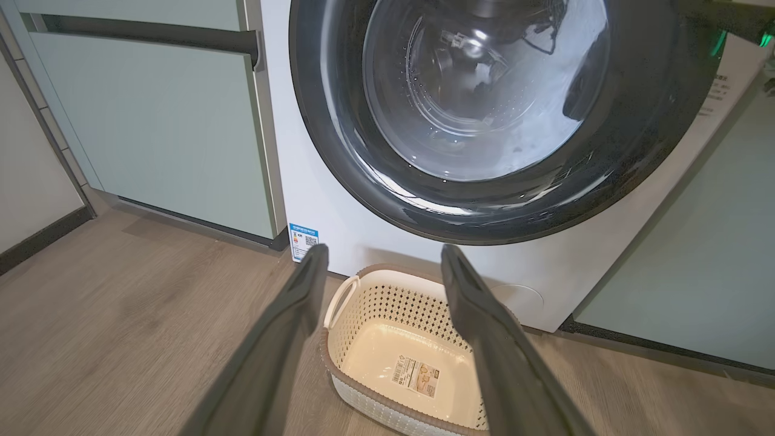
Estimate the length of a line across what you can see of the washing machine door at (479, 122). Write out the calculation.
Actual size ~ 44.5 cm
Edges: (305, 122), (691, 122)
Size in the image = 691 - 305 = 386 px
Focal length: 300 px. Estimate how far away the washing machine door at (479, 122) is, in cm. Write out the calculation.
Distance from the camera = focal length * actual size / size in the image = 300 * 44.5 / 386 = 34.6 cm
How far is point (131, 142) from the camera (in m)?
0.60
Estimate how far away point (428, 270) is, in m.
0.58
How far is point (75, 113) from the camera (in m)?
0.60
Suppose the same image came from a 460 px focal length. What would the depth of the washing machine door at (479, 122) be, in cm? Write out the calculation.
Distance from the camera = focal length * actual size / size in the image = 460 * 44.5 / 386 = 53.0 cm
